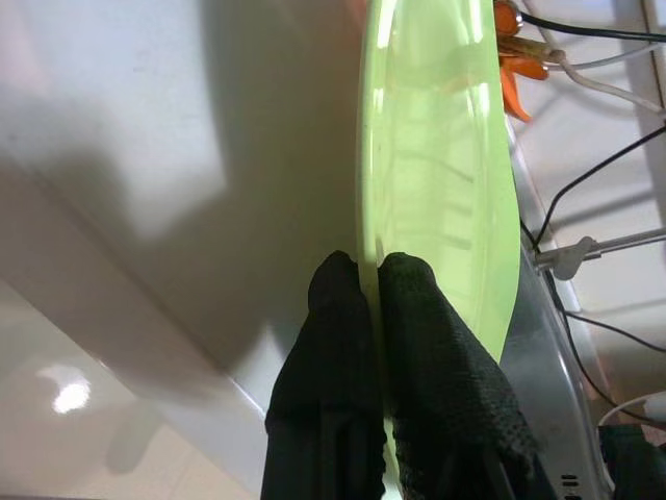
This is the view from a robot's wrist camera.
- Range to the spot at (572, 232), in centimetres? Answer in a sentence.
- The spot at (572, 232) appears at a camera distance of 63.6 cm.
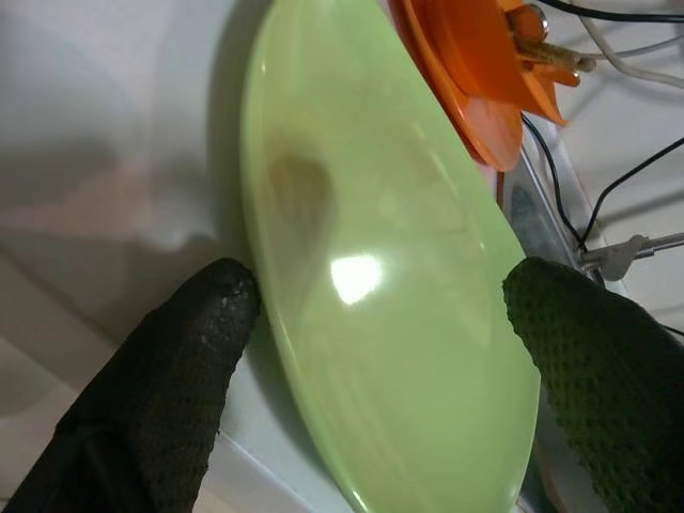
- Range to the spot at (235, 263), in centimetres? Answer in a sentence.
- The spot at (235, 263) appears at a camera distance of 9.2 cm.
